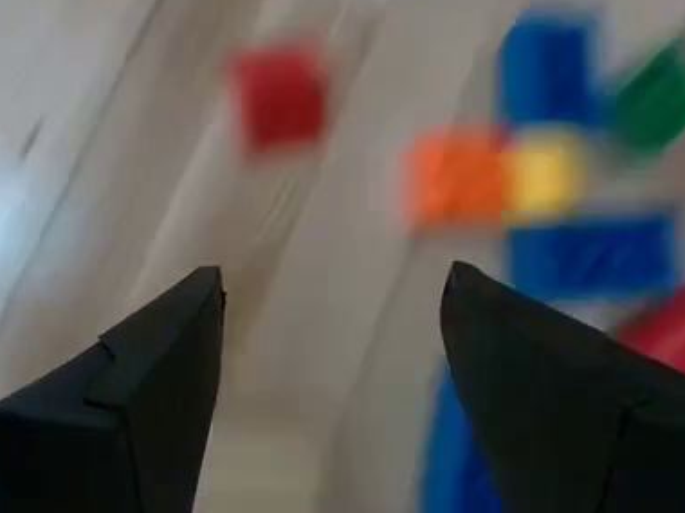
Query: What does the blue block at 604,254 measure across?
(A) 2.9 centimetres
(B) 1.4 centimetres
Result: A
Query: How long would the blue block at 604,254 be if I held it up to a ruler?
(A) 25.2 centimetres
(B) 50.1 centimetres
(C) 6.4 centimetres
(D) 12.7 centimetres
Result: C
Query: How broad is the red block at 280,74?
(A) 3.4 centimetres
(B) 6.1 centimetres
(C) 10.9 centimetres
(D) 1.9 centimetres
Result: A
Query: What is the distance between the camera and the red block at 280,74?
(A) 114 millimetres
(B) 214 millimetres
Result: B
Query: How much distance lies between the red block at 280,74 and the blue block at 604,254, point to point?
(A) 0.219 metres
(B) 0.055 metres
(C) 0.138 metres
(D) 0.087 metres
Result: C
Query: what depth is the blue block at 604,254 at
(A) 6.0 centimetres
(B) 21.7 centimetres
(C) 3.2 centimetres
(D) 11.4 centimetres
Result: B
